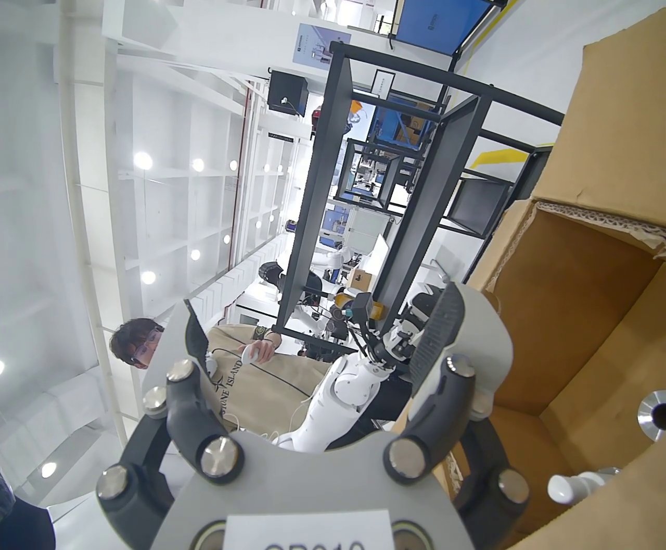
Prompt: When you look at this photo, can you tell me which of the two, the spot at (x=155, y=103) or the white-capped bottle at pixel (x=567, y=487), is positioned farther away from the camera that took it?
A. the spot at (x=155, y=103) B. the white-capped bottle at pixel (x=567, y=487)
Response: A

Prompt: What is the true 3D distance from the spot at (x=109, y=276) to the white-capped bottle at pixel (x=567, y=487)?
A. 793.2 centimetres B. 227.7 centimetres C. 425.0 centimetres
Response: C

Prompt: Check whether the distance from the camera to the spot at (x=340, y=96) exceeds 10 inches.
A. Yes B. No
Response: A

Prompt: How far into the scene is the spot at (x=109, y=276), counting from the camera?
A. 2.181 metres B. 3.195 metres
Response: B

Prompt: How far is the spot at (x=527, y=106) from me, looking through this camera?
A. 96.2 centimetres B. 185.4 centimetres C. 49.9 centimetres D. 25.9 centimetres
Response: C

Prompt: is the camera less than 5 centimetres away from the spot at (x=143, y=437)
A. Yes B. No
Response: B

